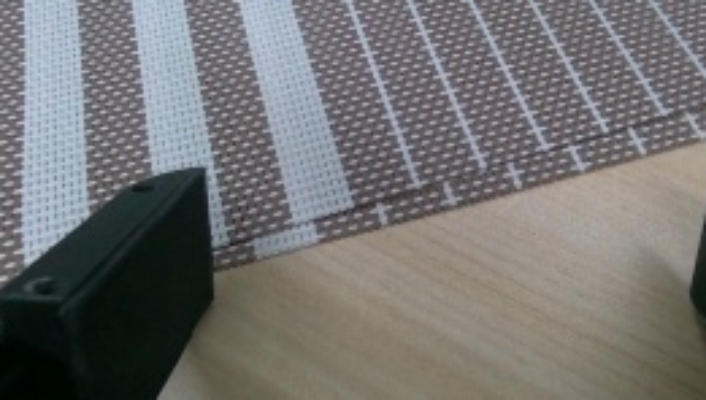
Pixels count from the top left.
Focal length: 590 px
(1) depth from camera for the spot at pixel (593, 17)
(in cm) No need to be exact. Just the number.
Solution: 12
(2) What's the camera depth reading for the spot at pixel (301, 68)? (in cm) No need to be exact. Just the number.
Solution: 12
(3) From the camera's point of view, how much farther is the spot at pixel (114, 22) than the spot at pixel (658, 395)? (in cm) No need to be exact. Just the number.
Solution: 4
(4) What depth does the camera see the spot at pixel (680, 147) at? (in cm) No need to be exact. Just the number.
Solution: 11
